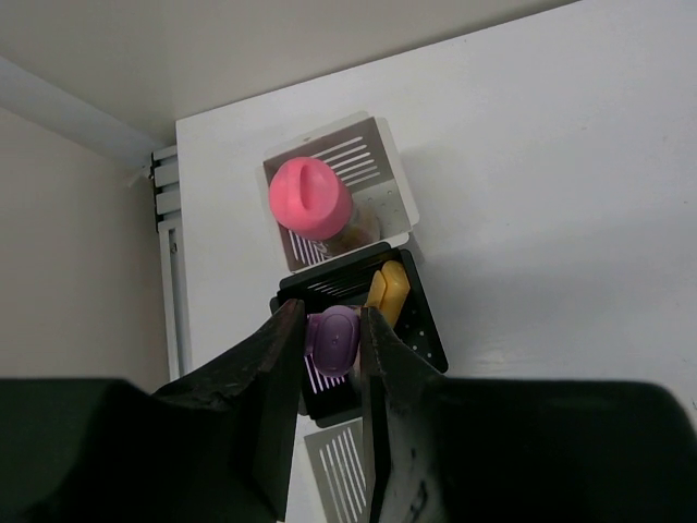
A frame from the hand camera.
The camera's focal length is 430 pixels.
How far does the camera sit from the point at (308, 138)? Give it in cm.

25.9 centimetres

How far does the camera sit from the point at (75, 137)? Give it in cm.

36.7 centimetres

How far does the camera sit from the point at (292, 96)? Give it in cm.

38.8 centimetres

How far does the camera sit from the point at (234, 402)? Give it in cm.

6.6 centimetres

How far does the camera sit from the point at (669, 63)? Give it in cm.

31.3 centimetres

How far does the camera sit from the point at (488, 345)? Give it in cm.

31.4 centimetres

